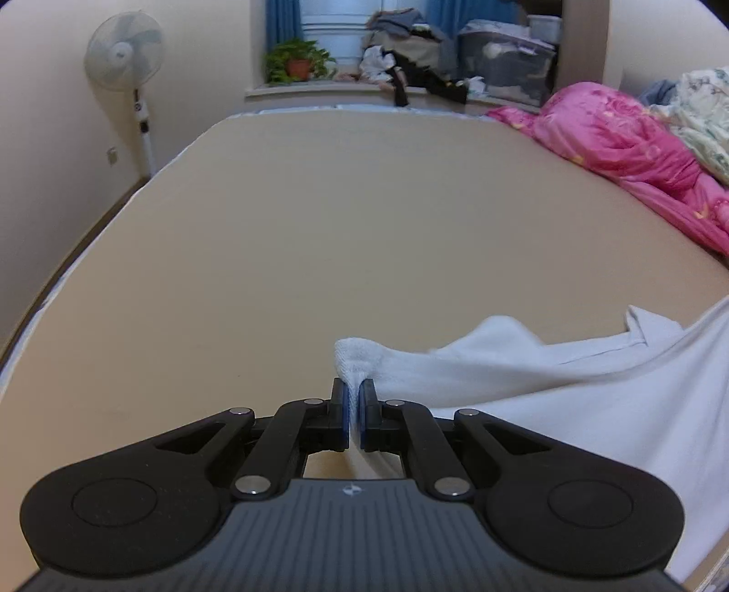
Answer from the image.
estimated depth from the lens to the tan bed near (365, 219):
0.46 meters
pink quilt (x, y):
(629, 150)
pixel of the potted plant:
(299, 62)
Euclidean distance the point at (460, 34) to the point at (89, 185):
2.32 meters
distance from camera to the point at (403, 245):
0.41 meters
